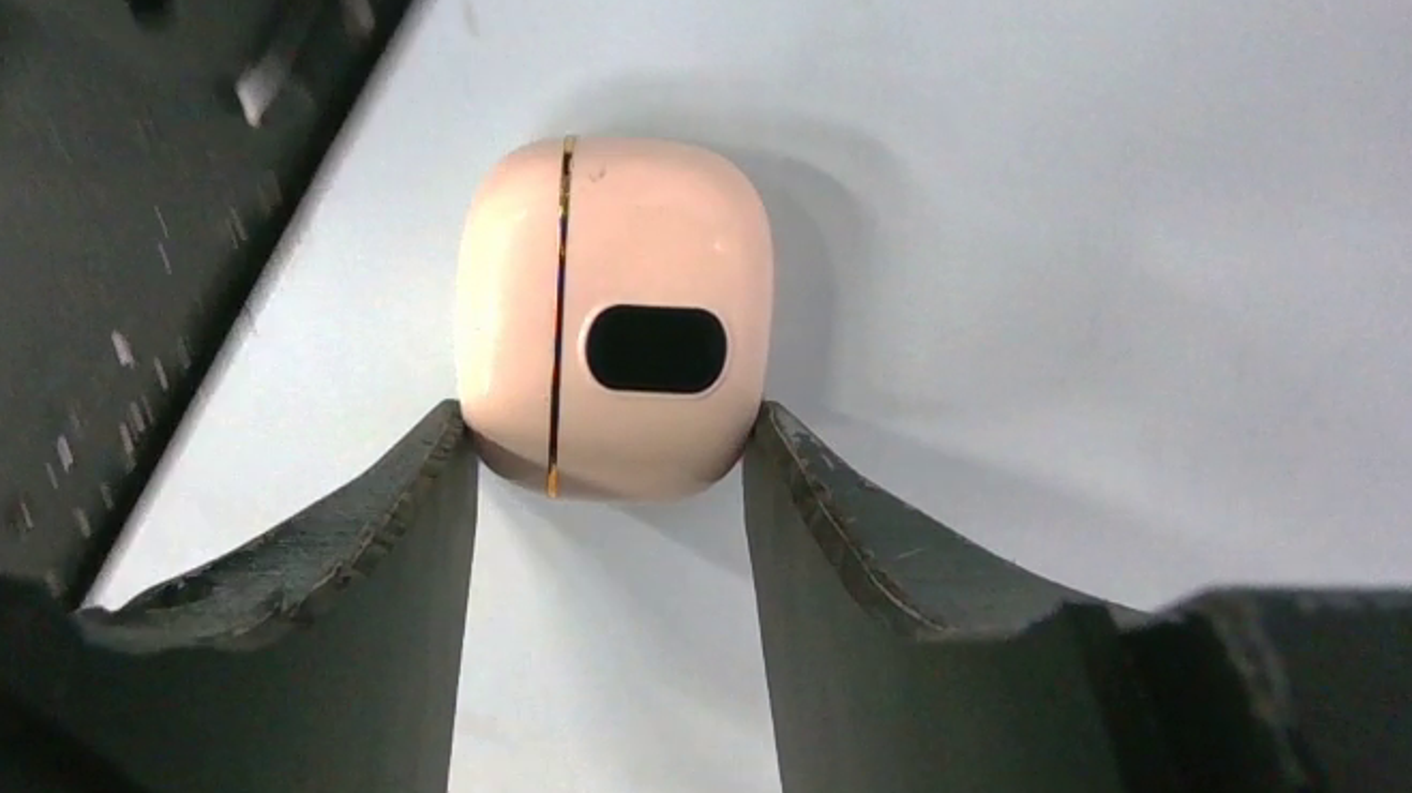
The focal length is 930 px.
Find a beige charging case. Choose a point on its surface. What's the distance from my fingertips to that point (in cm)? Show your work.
Where the fingertips would meet: at (613, 419), depth: about 14.9 cm
Beige charging case: at (618, 234), depth: about 12.1 cm
Ahead = object depth - fingertip depth = 12.1 - 14.9 = -2.8 cm
Right of the fingertips: about 0.1 cm
Down from the fingertips: about -2.7 cm
Straight-line distance = sqrt(ahead^2 + right^2 + down^2) = sqrt((-2.8)^2 + 0.1^2 + (-2.7)^2) = 3.9 cm
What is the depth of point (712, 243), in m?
0.122
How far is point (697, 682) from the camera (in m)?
0.167
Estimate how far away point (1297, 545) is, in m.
0.163
